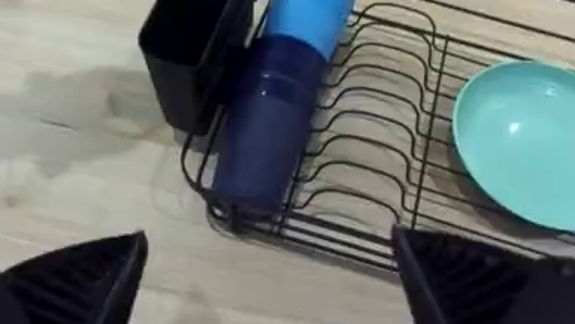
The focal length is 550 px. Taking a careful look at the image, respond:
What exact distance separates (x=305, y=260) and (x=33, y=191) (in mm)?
244

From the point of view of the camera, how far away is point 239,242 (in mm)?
464

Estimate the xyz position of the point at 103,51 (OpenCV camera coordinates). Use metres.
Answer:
(-0.185, -0.111, 0.549)

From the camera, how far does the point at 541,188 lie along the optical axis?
502mm

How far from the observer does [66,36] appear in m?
0.553

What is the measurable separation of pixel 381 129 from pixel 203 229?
0.654ft

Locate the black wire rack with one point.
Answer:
(420, 187)

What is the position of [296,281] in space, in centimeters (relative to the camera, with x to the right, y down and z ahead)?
(0.7, 10.0, 45.3)

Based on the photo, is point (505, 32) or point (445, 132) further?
point (505, 32)

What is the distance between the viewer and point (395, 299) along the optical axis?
454 mm

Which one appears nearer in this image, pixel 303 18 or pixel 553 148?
pixel 303 18

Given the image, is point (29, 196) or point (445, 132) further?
point (445, 132)

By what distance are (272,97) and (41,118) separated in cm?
23.0

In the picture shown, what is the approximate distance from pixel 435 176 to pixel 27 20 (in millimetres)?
437

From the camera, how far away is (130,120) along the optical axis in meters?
0.512

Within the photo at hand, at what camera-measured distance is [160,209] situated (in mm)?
471

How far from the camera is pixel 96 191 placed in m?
0.473

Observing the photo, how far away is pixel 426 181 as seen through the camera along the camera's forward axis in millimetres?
512
